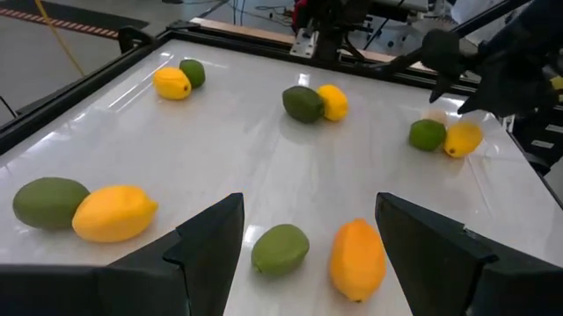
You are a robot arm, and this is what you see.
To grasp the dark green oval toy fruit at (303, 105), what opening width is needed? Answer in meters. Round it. 0.06 m
